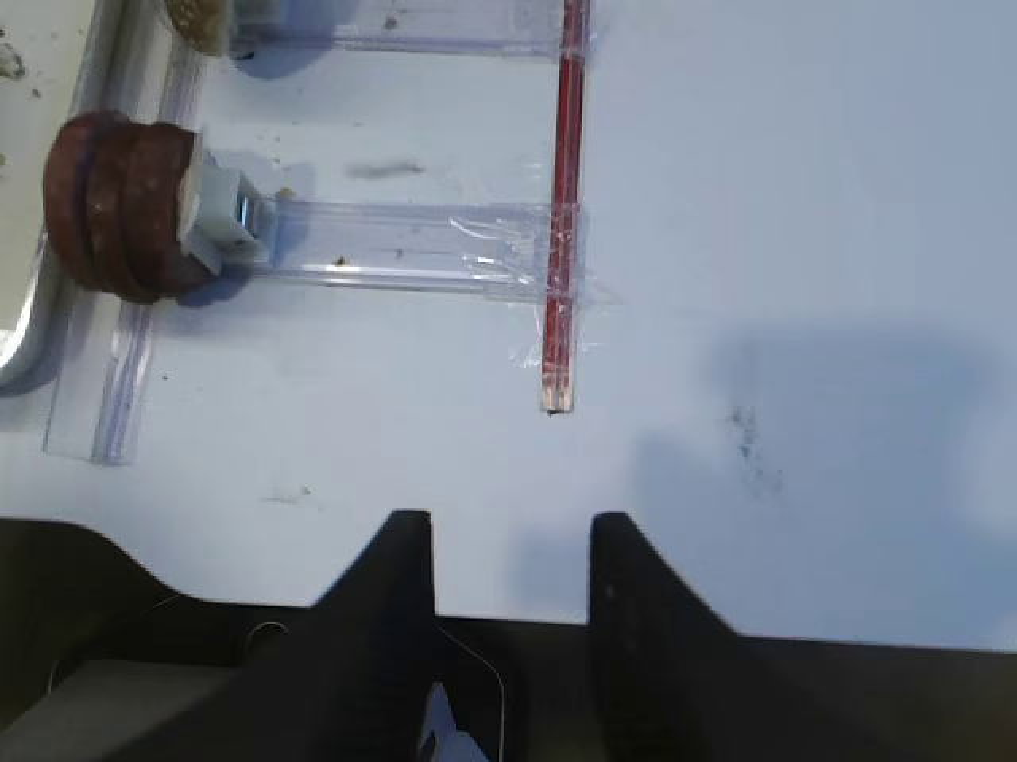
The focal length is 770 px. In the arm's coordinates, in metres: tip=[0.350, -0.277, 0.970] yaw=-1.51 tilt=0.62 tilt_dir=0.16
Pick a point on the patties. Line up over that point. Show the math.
Patties: pixel (113, 203)
Going straight down, the gripper lands at: (539, 557)
Gap right in the image ≈ -0.137 m
Gap up in the image ≈ 0.114 m
Image right, in the arm's axes = (cos(yaw), sin(yaw)) = (cos(-1.51), sin(-1.51)) = (0.061, -0.998)
Image up, in the arm's axes = (-sin(yaw), cos(yaw)) = (0.998, 0.061)
Move = gap right × image right + gap up × image up = -0.137 × (0.061, -0.998) + 0.114 × (0.998, 0.061) = (0.105, 0.144) m
Target = tip + move = (0.350, -0.277) + (0.105, 0.144) = (0.455, -0.133) m
Distance to move = √(0.105² + 0.144²) = 0.178 m
Lined up already (within 0.02 m)? 0.178 ≥ 0.02, so no
